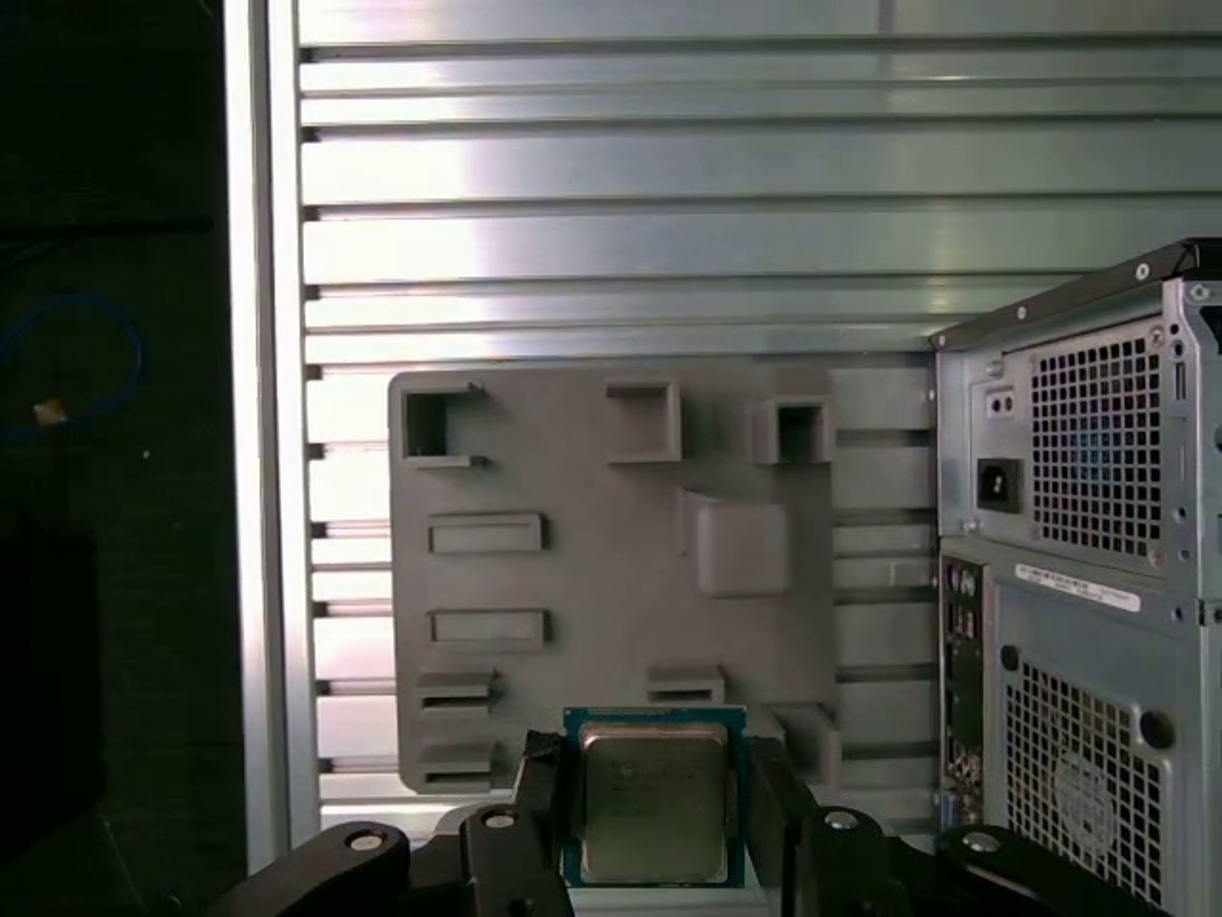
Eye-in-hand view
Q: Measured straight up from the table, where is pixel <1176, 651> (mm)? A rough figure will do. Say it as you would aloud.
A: one hundred sixty-four millimetres
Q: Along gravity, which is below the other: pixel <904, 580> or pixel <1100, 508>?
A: pixel <904, 580>
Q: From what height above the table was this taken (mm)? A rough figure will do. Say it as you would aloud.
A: three hundred eighty-two millimetres
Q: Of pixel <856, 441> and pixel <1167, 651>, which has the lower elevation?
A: pixel <856, 441>
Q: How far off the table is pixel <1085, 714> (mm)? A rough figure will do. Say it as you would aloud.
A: one hundred twenty-two millimetres
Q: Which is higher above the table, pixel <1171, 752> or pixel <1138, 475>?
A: pixel <1171, 752>
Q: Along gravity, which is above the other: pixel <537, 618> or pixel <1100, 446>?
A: pixel <1100, 446>
